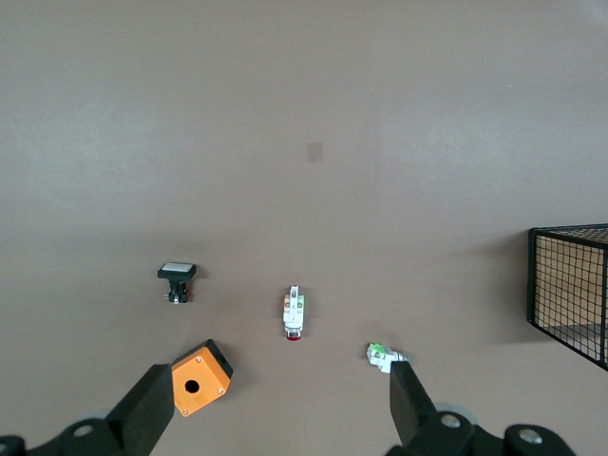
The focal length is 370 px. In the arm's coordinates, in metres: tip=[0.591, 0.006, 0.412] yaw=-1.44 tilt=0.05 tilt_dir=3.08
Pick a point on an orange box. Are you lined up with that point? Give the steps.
Orange box: at (201, 372)
Going straight down, the gripper lands at: (303, 235)
Gap right in the image ≈ -0.151 m
Gap up in the image ≈ -0.190 m
Image right, in the arm's axes = (cos(yaw), sin(yaw)) = (cos(-1.44), sin(-1.44)) = (0.130, -0.991)
Image up, in the arm's axes = (-sin(yaw), cos(yaw)) = (0.991, 0.130)
Move = gap right × image right + gap up × image up = -0.151 × (0.130, -0.991) + (-0.190) × (0.991, 0.130) = (-0.208, 0.125) m
New position = tip + move = (0.591, 0.006) + (-0.208, 0.125) = (0.383, 0.131) m
Length of the move = √((-0.208)² + 0.125²) = 0.243 m
Lined up (within 0.02 m)? 0.243 ≥ 0.02, so no
